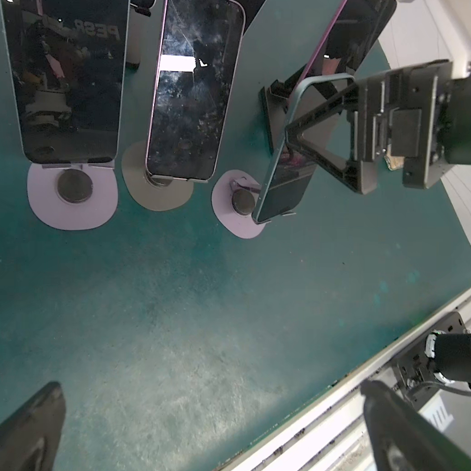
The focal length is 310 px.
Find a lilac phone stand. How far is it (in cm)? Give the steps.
Pixel: (234, 193)
Edge pixels: (232, 170), (241, 237)
Size in the image = √((241 - 232)² + (237 - 170)²) = 68 px
True size ≈ 8.6 cm
Distance = focal length · true size / size in the image = 310 · 8.6 / 68 = 39.2 cm
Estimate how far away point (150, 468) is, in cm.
27.5
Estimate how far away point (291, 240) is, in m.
0.420
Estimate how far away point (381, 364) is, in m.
0.430
